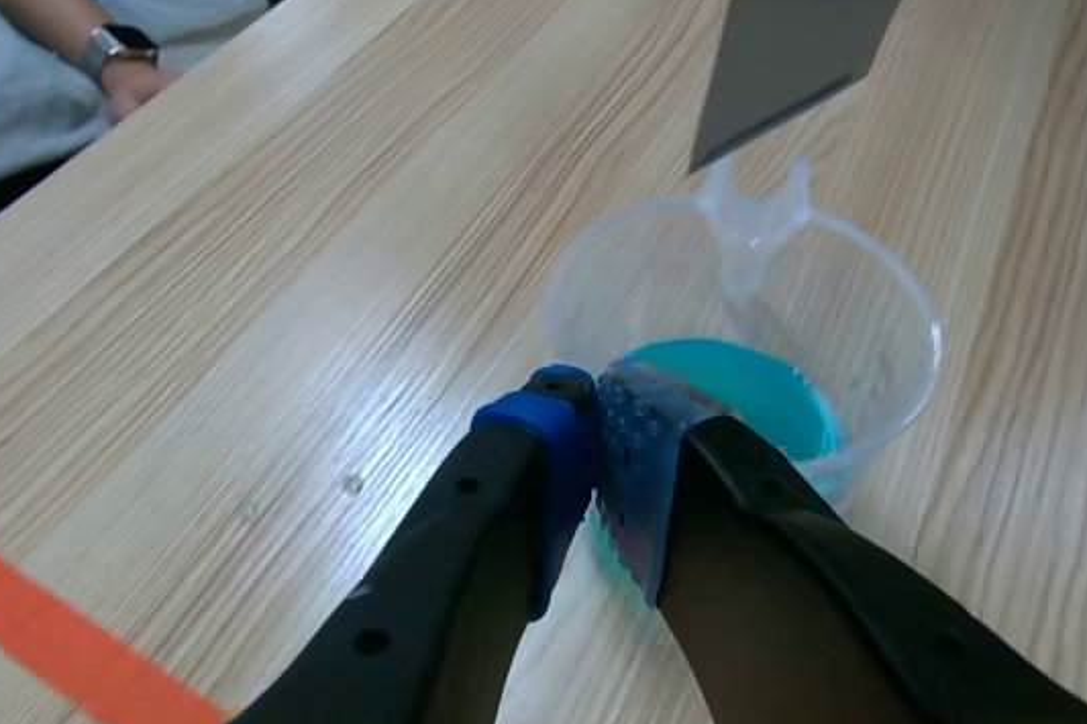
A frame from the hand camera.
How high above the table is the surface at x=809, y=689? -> ~15.6 centimetres
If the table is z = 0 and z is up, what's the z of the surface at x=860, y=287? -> ~7.6 centimetres
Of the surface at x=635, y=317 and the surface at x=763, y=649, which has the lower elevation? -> The surface at x=635, y=317
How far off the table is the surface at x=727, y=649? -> ~14.3 centimetres
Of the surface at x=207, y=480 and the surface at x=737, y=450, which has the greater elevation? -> The surface at x=737, y=450
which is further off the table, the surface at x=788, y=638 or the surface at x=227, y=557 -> The surface at x=788, y=638
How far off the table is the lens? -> ~23.3 centimetres
